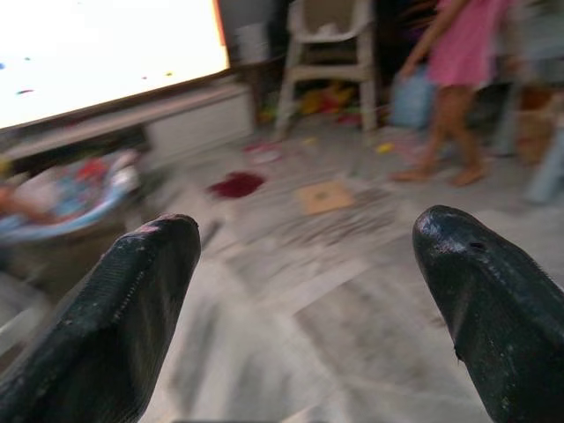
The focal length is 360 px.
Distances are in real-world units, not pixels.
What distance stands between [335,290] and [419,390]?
1.119 ft

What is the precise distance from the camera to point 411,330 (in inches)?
36.73

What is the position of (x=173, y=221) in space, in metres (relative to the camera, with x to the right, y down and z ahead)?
(-0.027, 0.003, 0.088)

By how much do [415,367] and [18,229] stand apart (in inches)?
44.03

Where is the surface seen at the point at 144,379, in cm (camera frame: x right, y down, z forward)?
(-2.7, 3.3, 7.0)

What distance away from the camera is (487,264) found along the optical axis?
0.226 feet

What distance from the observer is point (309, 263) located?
1165mm

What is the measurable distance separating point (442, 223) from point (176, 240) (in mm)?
64

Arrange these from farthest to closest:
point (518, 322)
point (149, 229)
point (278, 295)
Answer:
point (278, 295) → point (149, 229) → point (518, 322)

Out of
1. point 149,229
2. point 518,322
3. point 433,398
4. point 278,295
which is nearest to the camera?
point 518,322

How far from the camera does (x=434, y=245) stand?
0.088m

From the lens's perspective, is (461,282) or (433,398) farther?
(433,398)

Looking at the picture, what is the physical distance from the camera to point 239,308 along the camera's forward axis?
1041mm

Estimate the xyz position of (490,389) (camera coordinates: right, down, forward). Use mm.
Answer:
(40, 35, 69)

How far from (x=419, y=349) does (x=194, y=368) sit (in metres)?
0.570

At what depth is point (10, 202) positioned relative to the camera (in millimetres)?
971

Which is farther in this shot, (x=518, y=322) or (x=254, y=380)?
(x=254, y=380)

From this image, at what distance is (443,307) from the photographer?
3.37 inches

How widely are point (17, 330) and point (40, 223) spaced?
539 millimetres

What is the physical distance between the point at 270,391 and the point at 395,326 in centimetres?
36.1

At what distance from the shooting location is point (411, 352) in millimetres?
890

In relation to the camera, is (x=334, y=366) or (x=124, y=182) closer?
(x=334, y=366)

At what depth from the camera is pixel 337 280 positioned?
1.092 metres
